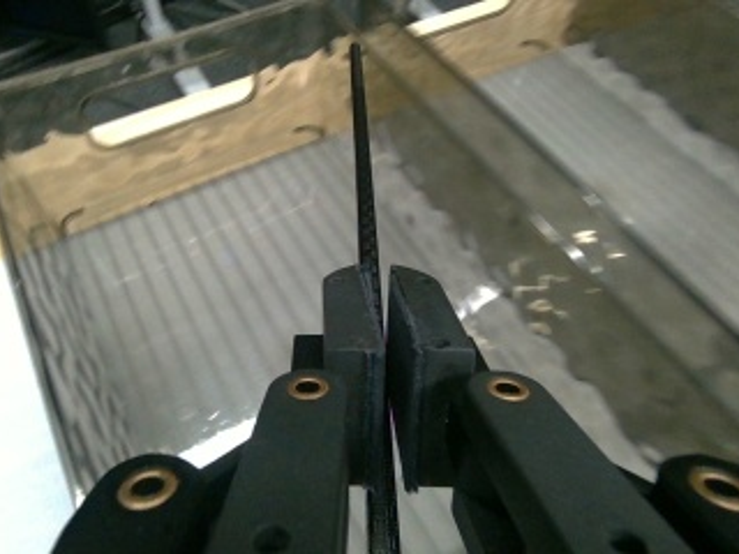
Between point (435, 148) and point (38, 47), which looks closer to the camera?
point (435, 148)

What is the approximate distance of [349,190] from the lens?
0.856ft

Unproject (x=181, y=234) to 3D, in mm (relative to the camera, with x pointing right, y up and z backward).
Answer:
(-92, 21, -240)

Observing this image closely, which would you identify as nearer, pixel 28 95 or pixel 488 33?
pixel 28 95

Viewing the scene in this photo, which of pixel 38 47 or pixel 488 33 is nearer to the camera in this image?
pixel 488 33

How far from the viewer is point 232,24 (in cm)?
21.5

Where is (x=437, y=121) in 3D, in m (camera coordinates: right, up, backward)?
(0.026, 0.060, -0.195)

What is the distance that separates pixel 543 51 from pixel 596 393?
0.255 m

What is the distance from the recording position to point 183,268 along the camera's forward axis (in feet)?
0.754

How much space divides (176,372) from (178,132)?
0.381ft

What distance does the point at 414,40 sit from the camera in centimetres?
21.6

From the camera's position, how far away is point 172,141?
9.40 inches

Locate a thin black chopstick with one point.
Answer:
(361,162)

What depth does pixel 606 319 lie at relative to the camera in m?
0.161

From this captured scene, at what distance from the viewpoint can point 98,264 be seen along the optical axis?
227mm

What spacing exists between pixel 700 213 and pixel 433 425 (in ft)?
0.855

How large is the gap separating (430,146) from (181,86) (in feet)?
0.381

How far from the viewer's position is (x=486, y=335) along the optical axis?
8.73 inches
